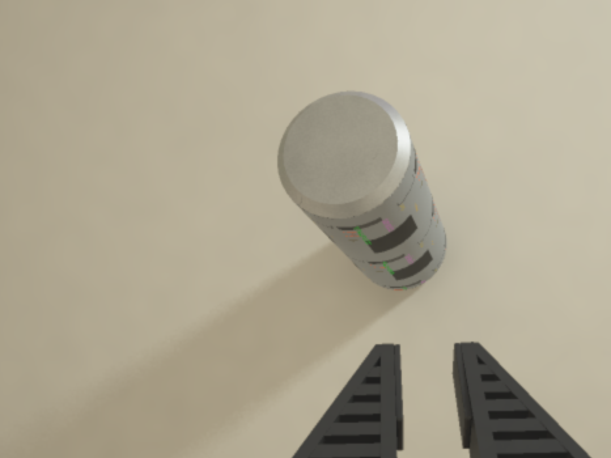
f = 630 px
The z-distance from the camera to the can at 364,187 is twenty-three centimetres.
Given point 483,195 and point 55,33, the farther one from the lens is point 55,33.
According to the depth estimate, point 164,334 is thirty-nine centimetres from the camera.
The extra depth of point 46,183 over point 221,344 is eight centimetres.
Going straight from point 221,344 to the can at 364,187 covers eighteen centimetres.
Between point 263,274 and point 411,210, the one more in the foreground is point 411,210.
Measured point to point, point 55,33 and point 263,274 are twenty-six centimetres apart.
